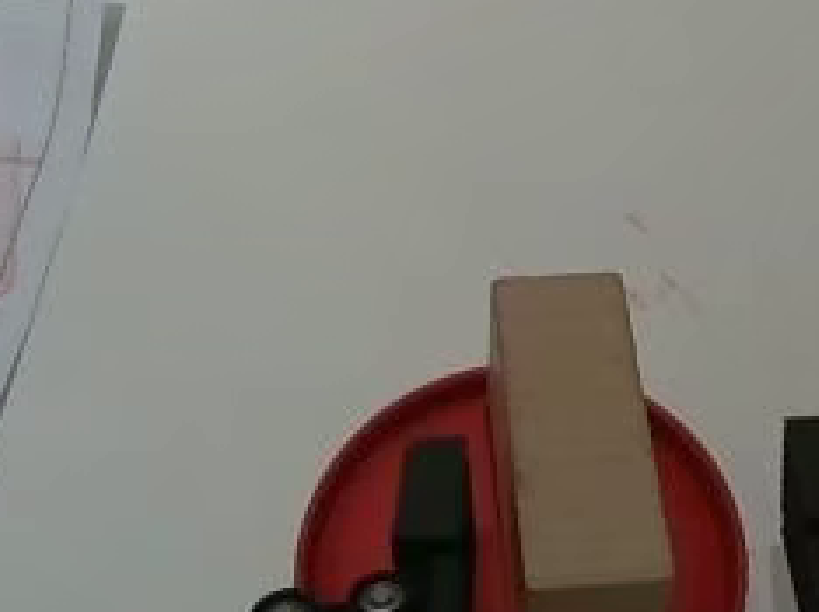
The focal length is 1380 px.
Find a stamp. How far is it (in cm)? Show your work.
Pixel: (565, 410)
Opposite edges: (514, 486), (656, 469)
Span in pixels = √((656 − 514)² + (486 − 469)²) = 143 px
Actual span ≈ 1.7 cm
Distance = focal length × actual span ÷ span in pixels = 1380 × 1.7 ÷ 143 = 16.4 cm
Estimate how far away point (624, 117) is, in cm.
25.8
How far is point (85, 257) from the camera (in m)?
0.232
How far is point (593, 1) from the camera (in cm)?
27.5
